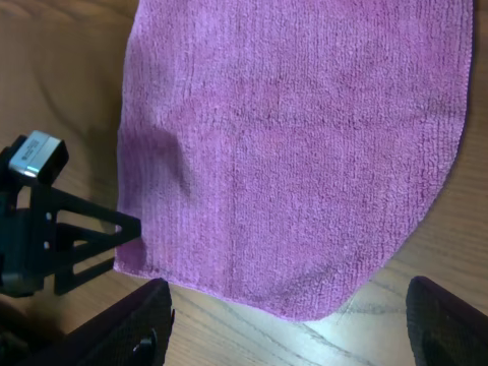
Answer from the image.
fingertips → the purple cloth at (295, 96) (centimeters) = 19.4
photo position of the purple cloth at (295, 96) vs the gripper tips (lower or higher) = higher
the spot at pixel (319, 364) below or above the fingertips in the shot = below
